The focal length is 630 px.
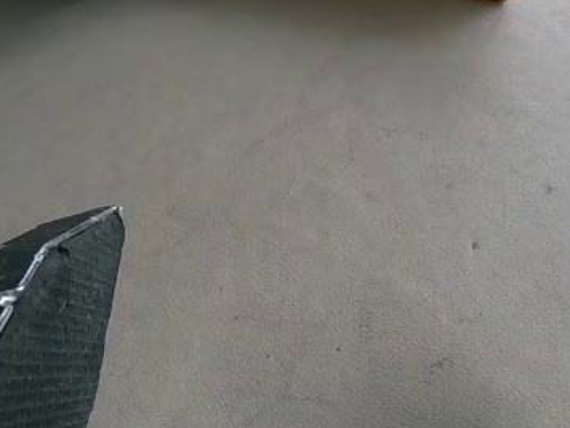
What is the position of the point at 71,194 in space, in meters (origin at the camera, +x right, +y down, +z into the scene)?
(-0.052, -0.005, 0.155)

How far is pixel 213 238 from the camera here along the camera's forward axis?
14.3cm

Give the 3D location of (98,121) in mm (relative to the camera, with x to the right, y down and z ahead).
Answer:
(-51, -25, 171)

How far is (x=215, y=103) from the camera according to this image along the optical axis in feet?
0.56

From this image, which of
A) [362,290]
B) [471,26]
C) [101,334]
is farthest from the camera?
[471,26]

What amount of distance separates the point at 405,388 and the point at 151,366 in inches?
1.90

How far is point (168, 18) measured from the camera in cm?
20.0

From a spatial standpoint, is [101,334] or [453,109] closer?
[101,334]

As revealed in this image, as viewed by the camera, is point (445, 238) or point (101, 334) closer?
point (101, 334)

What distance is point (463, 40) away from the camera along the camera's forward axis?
17.7 cm

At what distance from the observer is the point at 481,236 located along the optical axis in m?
0.14

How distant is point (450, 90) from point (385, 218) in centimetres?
4.6

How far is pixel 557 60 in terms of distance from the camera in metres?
0.17

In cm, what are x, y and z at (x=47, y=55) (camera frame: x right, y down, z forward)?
(-7.4, -4.9, 19.3)

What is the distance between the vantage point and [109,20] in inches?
7.96

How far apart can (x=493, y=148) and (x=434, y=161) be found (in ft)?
0.05

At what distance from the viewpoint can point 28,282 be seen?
7.2cm

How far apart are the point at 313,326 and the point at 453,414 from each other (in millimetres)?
31

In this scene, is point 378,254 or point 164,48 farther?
point 164,48

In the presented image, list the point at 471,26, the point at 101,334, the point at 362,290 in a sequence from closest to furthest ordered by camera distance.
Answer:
the point at 101,334 < the point at 362,290 < the point at 471,26

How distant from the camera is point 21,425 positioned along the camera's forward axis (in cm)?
6.8

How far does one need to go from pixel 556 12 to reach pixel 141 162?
5.03 inches

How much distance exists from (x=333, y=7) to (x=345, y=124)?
0.05 m
